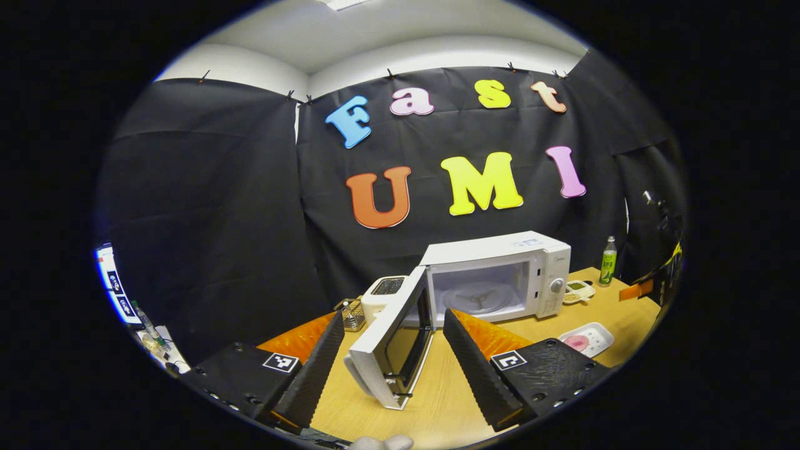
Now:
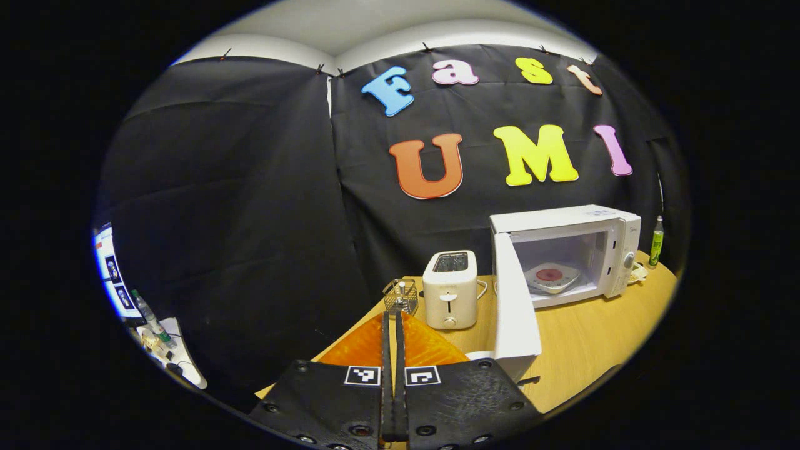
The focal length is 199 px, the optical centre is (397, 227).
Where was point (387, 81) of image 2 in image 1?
[349, 112]
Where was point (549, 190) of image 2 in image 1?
[492, 217]
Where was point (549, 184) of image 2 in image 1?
[492, 211]
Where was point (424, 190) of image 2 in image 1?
[375, 220]
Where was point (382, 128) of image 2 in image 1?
[341, 160]
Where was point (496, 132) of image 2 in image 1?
[443, 164]
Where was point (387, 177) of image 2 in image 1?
[344, 207]
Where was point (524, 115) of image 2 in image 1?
[473, 143]
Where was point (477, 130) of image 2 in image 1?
[427, 161]
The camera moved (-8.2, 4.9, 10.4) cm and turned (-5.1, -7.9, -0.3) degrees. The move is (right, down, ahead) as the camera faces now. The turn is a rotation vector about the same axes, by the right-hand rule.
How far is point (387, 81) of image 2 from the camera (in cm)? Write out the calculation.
Match in image 1: (349, 112)
Lens distortion: too large to triangulate
Estimated depth ~ 74.3 cm
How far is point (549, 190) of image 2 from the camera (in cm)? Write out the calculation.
Match in image 1: (492, 217)
Lens distortion: too large to triangulate
Estimated depth ~ 61.0 cm
